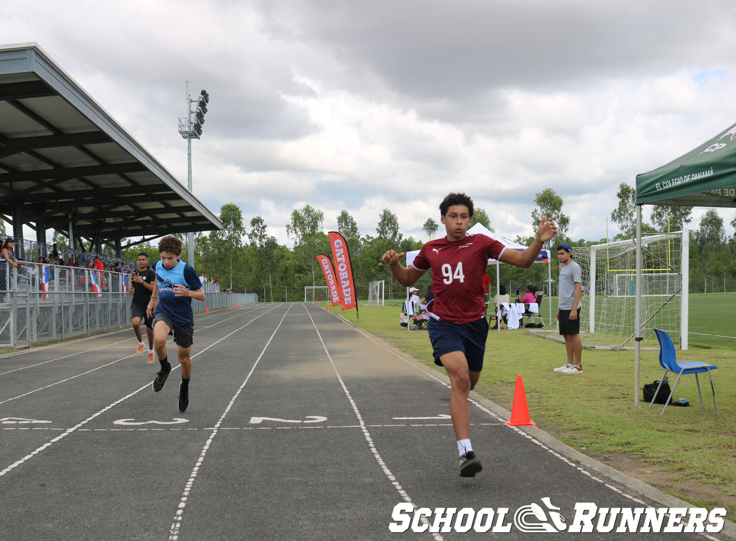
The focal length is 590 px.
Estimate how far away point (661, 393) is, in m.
7.070
